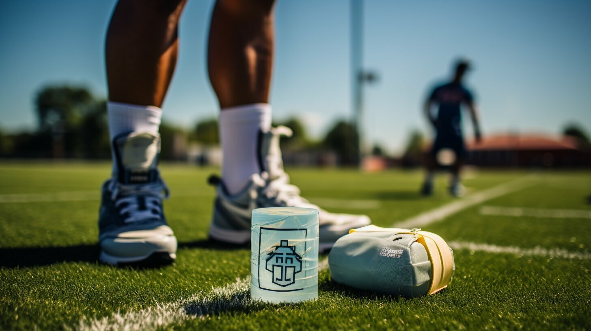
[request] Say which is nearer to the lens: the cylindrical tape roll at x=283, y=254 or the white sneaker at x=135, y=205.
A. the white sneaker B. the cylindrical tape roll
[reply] B. the cylindrical tape roll
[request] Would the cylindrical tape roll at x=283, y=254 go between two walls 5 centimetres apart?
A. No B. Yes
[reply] A. No
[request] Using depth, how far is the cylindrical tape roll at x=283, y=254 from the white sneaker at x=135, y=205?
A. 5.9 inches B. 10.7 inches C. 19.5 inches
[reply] B. 10.7 inches
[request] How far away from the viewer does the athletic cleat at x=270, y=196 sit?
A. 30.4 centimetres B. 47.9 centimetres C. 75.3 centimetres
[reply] C. 75.3 centimetres
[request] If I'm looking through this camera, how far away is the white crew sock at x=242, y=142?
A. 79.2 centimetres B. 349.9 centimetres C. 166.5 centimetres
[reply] A. 79.2 centimetres
